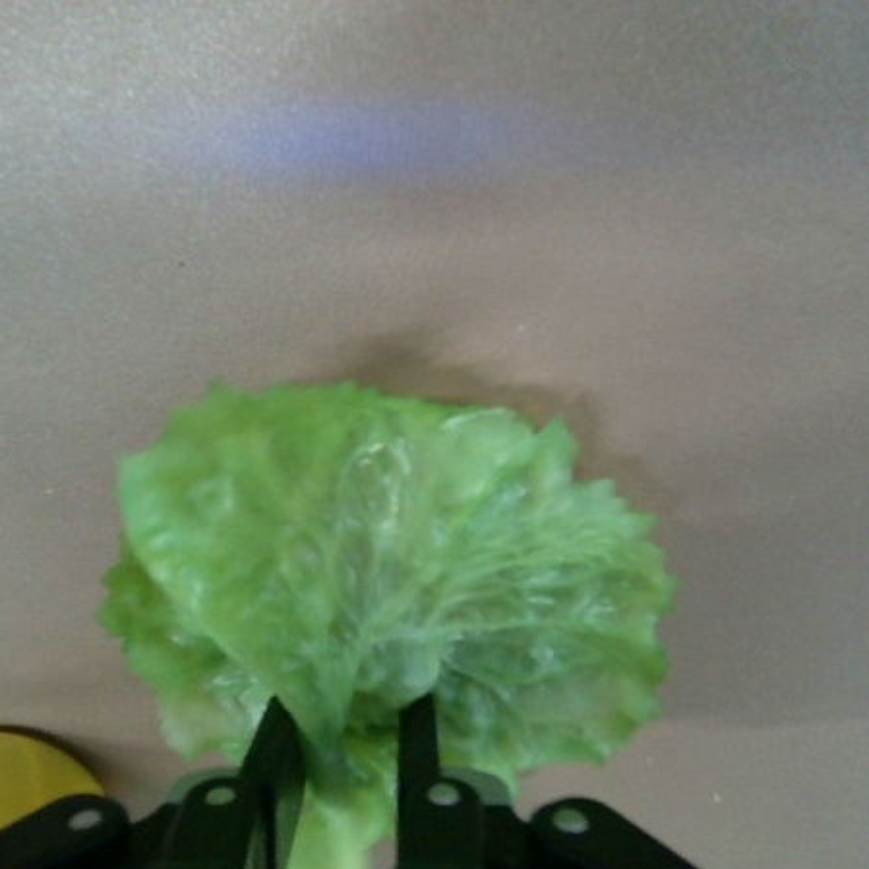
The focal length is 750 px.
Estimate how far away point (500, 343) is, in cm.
12.3
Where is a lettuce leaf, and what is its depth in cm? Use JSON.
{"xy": [345, 550], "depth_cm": 12.0}
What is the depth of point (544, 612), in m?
0.129
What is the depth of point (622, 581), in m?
0.129
